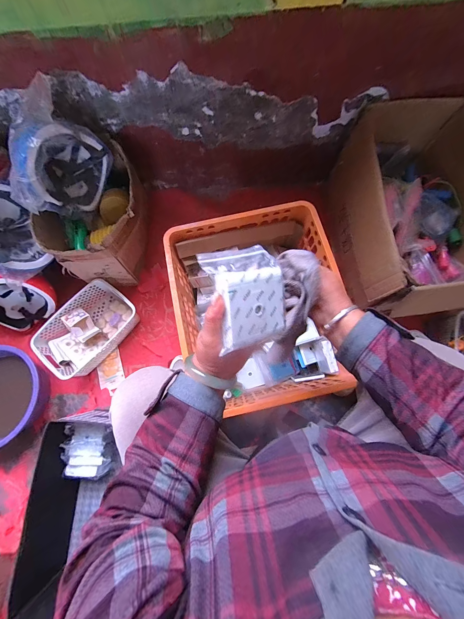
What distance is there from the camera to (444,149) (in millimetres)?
781

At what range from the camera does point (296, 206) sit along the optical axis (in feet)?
2.118

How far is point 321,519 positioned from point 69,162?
3.168 feet

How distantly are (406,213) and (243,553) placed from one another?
2.704 feet

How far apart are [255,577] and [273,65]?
2.970 feet

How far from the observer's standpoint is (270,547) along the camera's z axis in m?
0.200

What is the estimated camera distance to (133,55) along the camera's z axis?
581 millimetres

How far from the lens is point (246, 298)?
0.292 metres

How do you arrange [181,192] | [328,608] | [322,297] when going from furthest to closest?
[181,192], [322,297], [328,608]

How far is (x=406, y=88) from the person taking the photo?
0.688 m

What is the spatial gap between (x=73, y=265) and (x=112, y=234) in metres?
0.189

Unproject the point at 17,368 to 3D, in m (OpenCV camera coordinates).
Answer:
(-0.734, 0.201, 0.863)

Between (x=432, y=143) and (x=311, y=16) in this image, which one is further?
(x=432, y=143)

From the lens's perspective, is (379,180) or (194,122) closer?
(379,180)

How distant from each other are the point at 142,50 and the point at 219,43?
17.6 centimetres

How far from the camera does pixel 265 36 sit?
56.4cm

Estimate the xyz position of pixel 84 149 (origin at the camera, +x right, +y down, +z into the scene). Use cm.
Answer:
(-42.1, -45.8, 72.3)

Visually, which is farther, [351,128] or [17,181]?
[351,128]

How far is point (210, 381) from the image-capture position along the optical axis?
32.2cm

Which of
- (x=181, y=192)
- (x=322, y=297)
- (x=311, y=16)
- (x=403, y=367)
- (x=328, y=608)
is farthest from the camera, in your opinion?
(x=181, y=192)

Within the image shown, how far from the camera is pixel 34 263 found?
74.1cm

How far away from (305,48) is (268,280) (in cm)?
65.9

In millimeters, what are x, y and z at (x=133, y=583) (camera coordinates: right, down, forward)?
(-76, 212, 195)
